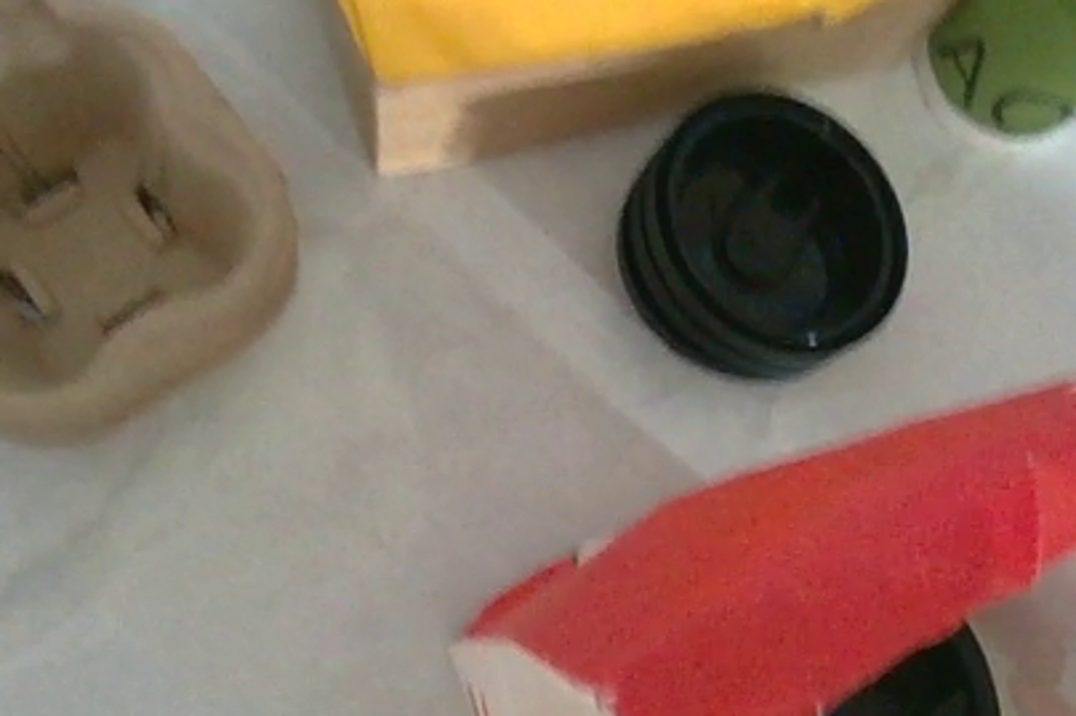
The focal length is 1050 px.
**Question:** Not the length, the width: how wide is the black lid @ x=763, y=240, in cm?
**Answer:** 9.3 centimetres.

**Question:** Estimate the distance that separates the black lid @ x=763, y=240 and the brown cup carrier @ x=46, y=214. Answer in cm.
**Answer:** 21.8 centimetres.

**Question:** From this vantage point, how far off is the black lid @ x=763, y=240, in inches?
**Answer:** 13.5 inches.

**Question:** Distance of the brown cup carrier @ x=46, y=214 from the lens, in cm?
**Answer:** 30.4 centimetres.

